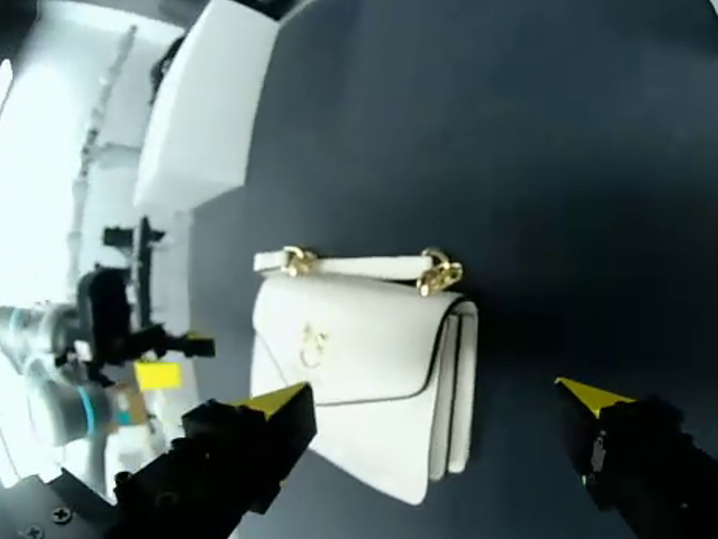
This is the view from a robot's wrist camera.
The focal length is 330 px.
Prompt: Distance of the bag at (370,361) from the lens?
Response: 19.3 cm from the camera.

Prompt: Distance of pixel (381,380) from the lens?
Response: 18.7 cm from the camera.

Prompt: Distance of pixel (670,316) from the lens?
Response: 11.9 cm from the camera.

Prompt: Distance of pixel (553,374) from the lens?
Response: 16.8 cm from the camera.

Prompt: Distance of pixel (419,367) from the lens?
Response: 17.0 cm from the camera.

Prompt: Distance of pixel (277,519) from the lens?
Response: 43.7 cm from the camera.

